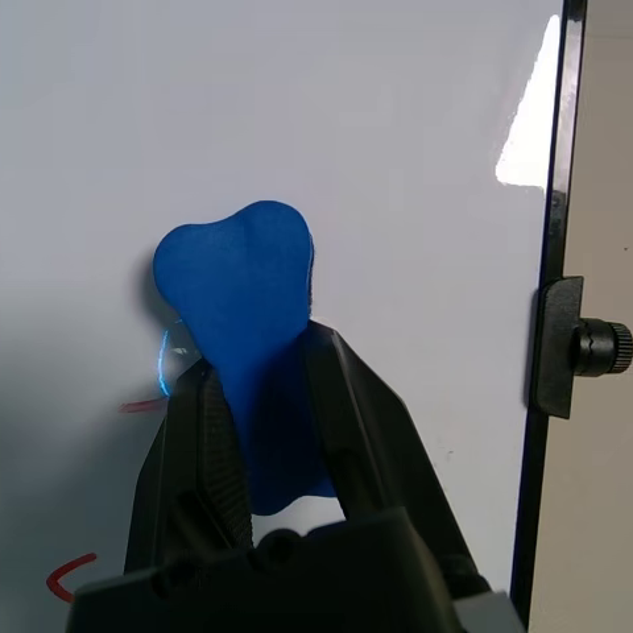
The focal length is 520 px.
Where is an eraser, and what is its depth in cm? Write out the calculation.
Location: (243, 298)
Edges: (220, 220), (308, 494)
Size in pixels = √((308 − 220)² + (494 − 220)²) = 288 px
True size ≈ 7.3 cm
Distance from the camera = focal length × true size ÷ size in pixels = 520 × 7.3 ÷ 288 = 13.2 cm
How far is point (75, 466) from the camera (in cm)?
16.6
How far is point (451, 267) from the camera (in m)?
0.18
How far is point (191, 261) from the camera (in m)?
0.13
